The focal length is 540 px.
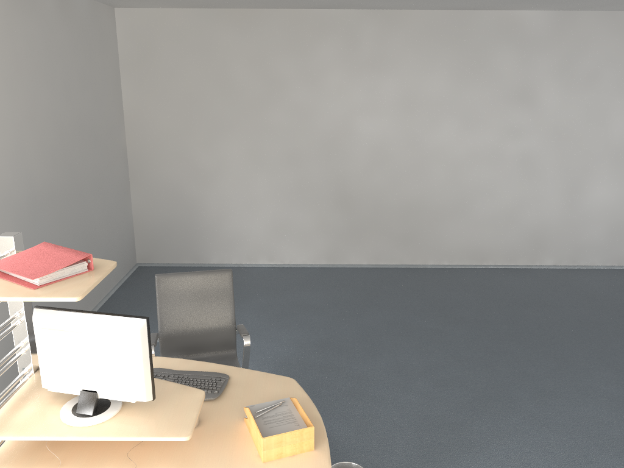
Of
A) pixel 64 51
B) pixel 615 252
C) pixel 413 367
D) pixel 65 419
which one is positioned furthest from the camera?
pixel 615 252

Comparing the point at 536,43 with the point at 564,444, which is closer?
the point at 564,444

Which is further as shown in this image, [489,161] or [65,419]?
[489,161]

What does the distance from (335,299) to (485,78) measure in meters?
3.04

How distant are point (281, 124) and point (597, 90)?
143 inches

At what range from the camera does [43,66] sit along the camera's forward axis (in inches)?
172

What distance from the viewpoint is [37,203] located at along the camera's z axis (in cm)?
428

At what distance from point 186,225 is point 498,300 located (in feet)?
12.2

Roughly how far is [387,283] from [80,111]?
3.67 metres

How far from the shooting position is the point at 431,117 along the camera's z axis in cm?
626

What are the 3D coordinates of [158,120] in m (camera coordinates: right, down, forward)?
(-1.78, -1.31, 6.27)

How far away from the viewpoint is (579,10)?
5.89 meters

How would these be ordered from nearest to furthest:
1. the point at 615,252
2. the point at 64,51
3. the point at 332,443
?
the point at 332,443, the point at 64,51, the point at 615,252

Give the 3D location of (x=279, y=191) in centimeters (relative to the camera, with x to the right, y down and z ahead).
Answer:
(-39, -52, 649)

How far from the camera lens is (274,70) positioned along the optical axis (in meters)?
6.12

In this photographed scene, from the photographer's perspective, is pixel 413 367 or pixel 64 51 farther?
pixel 64 51

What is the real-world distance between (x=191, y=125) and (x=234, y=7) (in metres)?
1.39

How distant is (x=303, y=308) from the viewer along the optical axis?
5.50 m

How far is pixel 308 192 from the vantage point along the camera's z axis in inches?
256

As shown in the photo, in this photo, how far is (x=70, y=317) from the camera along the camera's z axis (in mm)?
2222

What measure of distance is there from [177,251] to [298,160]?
1.89m

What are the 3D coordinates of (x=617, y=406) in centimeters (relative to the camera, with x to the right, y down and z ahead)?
(219, 123, 387)

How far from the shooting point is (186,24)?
5.98 metres
